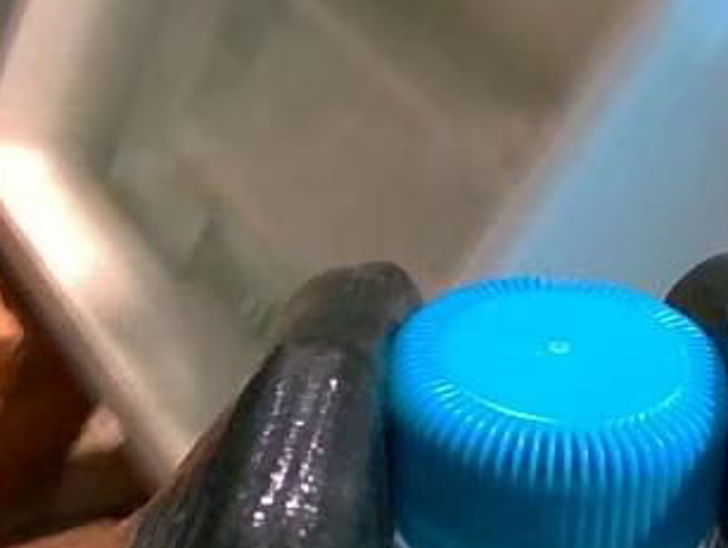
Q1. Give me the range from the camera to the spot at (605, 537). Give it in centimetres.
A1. 7.0 centimetres.

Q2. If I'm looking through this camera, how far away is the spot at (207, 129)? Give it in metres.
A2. 0.648 metres.

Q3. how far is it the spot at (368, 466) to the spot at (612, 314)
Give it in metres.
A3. 0.028 metres.

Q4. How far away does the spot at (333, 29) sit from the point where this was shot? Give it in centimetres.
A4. 56.6 centimetres.

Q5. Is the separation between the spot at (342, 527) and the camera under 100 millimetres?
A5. Yes.

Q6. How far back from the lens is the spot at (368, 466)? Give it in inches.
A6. 2.7 inches.

